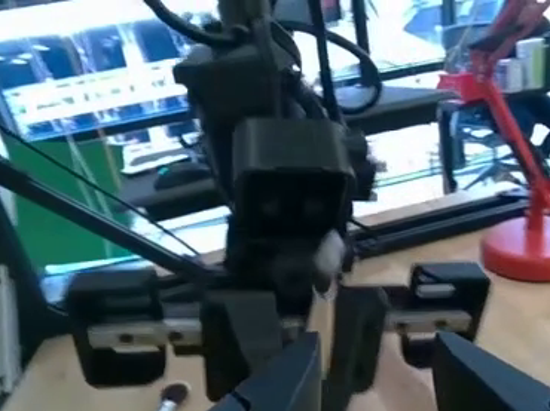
Q: What is the depth value of the makeup brush at <176, 390>? Answer in a sentence.
A: The camera is 0.455 m from the makeup brush at <176, 390>.
Q: Work out how much the end effector should move sideways and vertically to point at the makeup brush at <176, 390>. Tell me briefly.
A: 0.166 m left and 0.214 m down in the gripper's frame.
